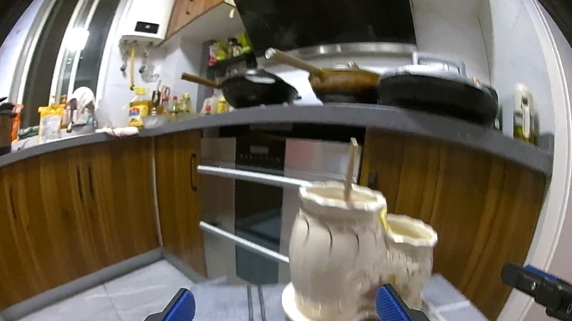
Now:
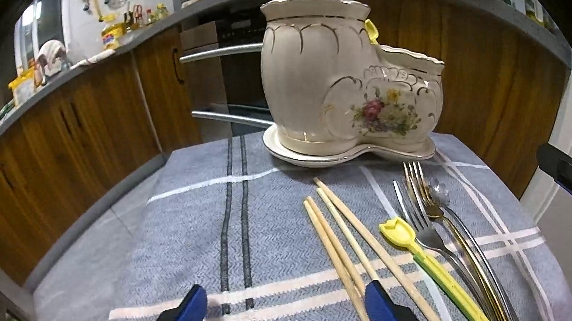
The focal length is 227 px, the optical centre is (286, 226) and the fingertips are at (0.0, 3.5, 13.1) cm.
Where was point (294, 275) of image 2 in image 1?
out of view
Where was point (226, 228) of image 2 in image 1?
out of view
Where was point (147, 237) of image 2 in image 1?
out of view
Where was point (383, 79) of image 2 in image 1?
[387, 267]
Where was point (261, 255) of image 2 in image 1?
out of view
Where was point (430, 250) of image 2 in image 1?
out of view
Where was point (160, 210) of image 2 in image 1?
out of view
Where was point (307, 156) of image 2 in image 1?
out of view
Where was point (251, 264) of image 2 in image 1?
out of view
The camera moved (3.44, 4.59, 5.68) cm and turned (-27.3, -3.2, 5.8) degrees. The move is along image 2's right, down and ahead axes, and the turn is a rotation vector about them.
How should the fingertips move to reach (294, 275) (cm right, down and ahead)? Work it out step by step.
Match in image 1: out of view, so can't triangulate
Estimated depth ≈ 13.4 cm
Right of the camera = (x - centre x) * depth / focal length = (294 - 286) * 13.4 / 227 = 0.5 cm
Down from the camera = (y - centre y) * depth / focal length = (275 - 226) * 13.4 / 227 = 2.9 cm
From the fingertips = (right, down, depth) - fingertips = (0.5, 2.9, 13.4) - (0.0, 3.5, 13.1) = (0.5, -0.6, 0.3) cm
Between the fingers? yes
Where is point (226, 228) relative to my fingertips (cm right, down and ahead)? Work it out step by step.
Match in image 1: out of view, so can't triangulate
Estimated depth ≈ 16.0 cm
Right of the camera = (x - centre x) * depth / focal length = (226 - 286) * 16.0 / 227 = -4.2 cm
Down from the camera = (y - centre y) * depth / focal length = (228 - 226) * 16.0 / 227 = 0.1 cm
From the fingertips = (right, down, depth) - fingertips = (-4.2, 0.1, 16.0) - (0.0, 3.5, 13.1) = (-4.2, -3.4, 2.9) cm
Between the fingers? no
